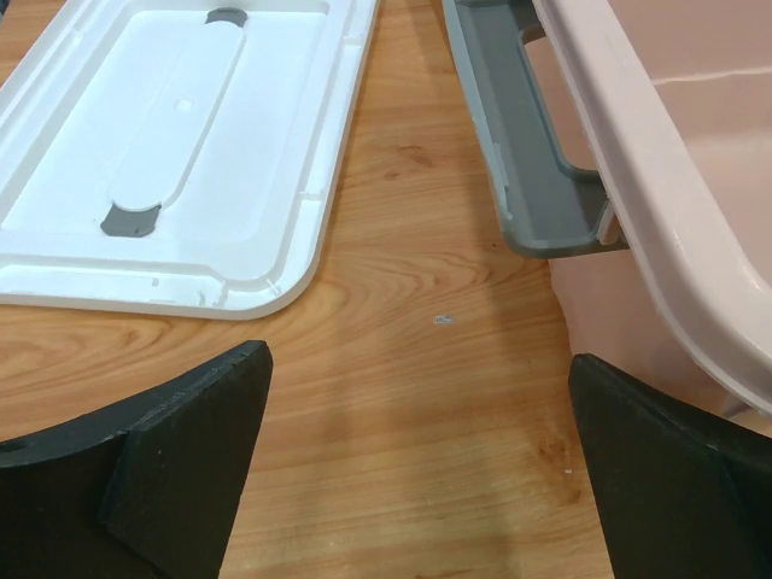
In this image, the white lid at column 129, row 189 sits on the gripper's left.
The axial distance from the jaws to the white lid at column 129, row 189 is 14.5 centimeters.
